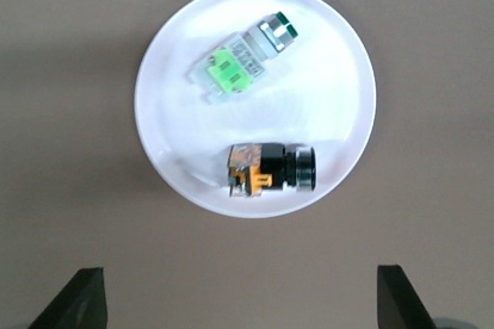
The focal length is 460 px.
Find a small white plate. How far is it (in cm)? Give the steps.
Position in the image: (314, 99)
Endpoints: (135, 100), (375, 100)
Apparent size = 375 - 135 = 240 px
True size: about 18.5 cm
Depth = focal length * true size / apparent size = 460 * 18.5 / 240 = 35.5 cm
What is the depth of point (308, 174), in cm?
35.2
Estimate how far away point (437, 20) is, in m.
0.37
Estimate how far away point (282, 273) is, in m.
0.41
